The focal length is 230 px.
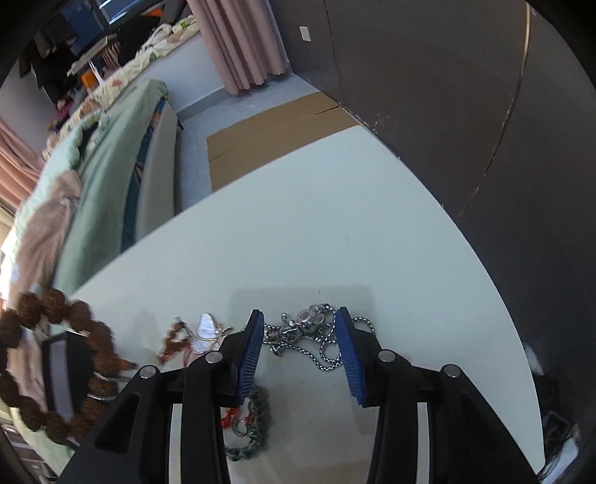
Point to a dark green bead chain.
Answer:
(253, 427)

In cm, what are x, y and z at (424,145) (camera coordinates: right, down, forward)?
(37.7, -32.7, 55.1)

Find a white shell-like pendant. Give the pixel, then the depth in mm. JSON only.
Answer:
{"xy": [205, 329], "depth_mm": 147}

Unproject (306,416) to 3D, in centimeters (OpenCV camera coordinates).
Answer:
(0.5, 9.4, 11.0)

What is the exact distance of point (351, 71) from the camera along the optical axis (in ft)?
2.169

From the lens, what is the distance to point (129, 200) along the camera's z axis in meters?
0.482

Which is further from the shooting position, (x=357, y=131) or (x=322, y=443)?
(x=357, y=131)

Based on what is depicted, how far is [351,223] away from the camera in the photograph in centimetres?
15.1

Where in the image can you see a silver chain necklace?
(317, 335)

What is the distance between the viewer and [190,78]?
104.2cm

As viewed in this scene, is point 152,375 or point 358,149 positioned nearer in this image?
point 152,375

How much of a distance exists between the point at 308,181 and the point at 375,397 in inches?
6.10

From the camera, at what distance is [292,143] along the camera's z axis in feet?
2.862

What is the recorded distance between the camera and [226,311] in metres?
0.149

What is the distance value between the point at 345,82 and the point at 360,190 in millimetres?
922

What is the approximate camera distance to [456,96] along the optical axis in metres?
0.325

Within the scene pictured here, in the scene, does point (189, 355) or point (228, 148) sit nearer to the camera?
point (189, 355)

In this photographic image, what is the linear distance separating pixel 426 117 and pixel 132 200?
0.842 metres

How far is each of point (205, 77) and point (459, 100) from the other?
1484mm

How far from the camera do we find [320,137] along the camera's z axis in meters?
0.852
